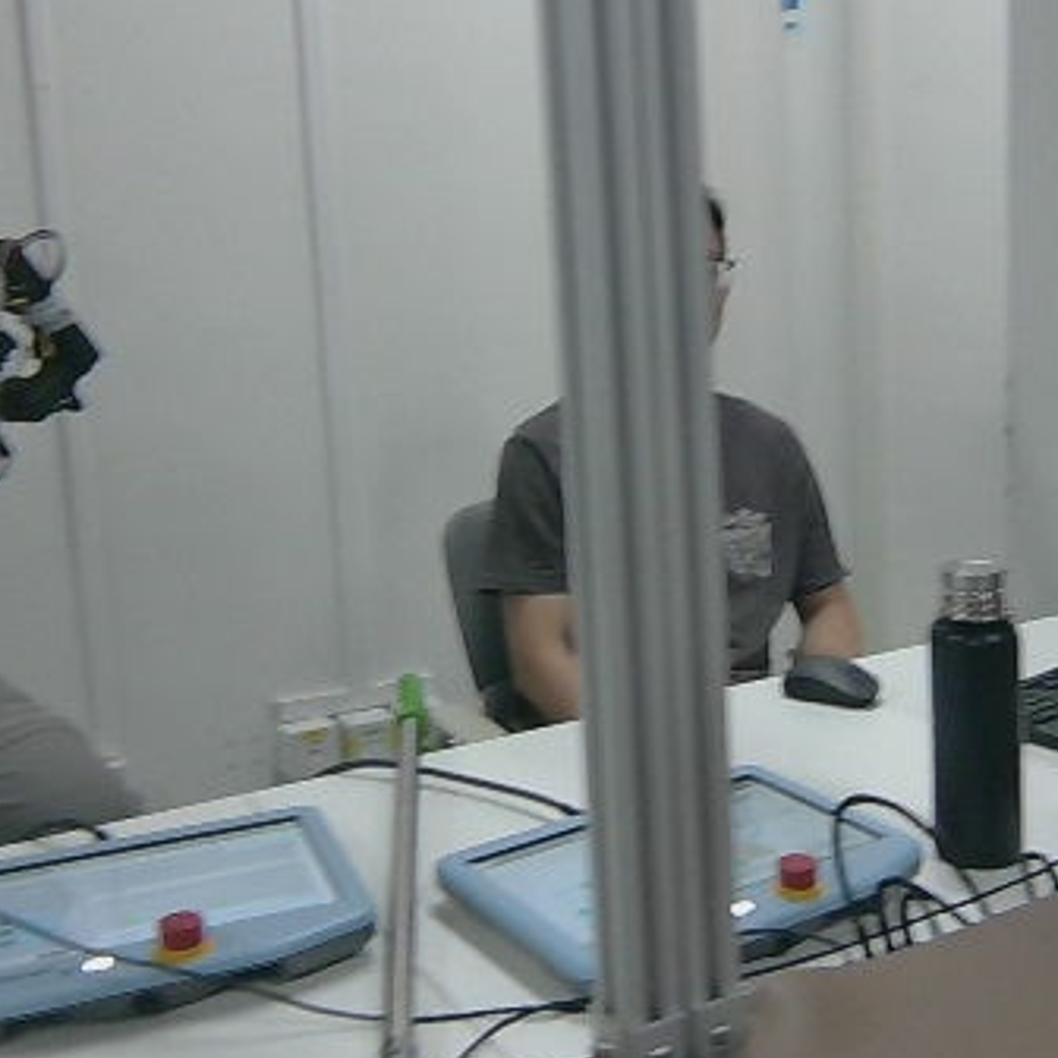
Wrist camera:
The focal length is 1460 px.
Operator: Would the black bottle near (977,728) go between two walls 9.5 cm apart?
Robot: Yes.
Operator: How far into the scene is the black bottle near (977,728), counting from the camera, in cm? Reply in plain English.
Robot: The depth of the black bottle near (977,728) is 108.3 cm.
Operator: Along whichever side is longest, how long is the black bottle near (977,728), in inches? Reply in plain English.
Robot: A ruler laid along the black bottle near (977,728) would read about 8.9 in.
